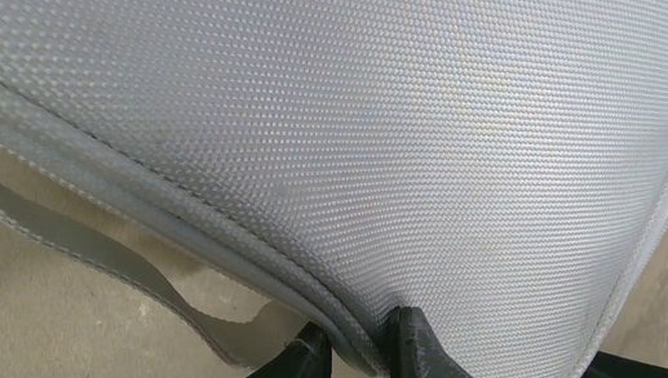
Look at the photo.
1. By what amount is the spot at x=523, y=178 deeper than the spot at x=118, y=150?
Approximately 2 inches.
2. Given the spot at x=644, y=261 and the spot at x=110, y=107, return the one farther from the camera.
The spot at x=644, y=261 lies farther out.
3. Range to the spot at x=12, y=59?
About 4 inches from the camera.
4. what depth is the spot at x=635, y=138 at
7 inches or so.
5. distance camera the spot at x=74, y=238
Somewhere near 7 inches.
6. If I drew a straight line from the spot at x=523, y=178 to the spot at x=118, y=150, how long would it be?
Around 4 inches.
